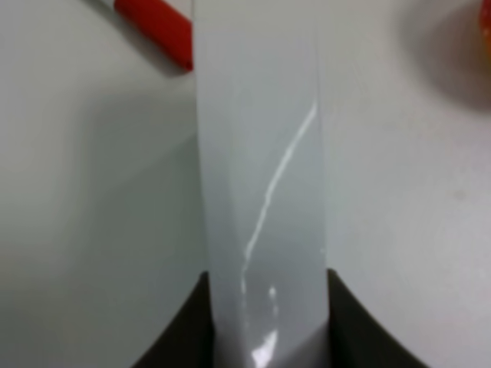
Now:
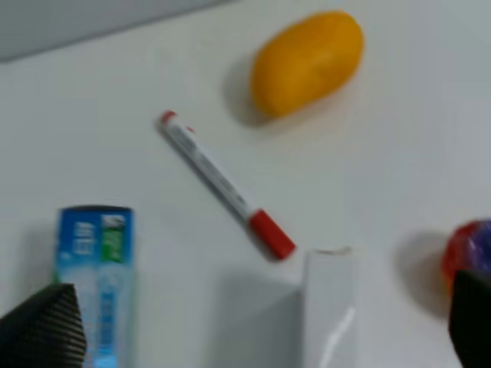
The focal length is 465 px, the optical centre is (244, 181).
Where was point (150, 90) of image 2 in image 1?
out of view
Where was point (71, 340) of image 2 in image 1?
on the gripper
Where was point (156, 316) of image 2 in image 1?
out of view
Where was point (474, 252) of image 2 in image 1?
out of view
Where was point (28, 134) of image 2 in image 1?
out of view
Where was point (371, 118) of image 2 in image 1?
out of view
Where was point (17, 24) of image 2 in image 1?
out of view
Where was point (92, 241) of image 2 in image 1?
out of view
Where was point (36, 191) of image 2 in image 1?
out of view
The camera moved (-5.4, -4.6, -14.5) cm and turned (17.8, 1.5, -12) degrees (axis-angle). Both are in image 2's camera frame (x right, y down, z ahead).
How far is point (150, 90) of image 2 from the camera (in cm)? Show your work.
In image 1: out of view, so can't triangulate
Depth ≈ 37.8 cm
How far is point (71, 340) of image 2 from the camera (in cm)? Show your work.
In image 1: it moves with the camera, so can't triangulate
Depth ≈ 11.2 cm
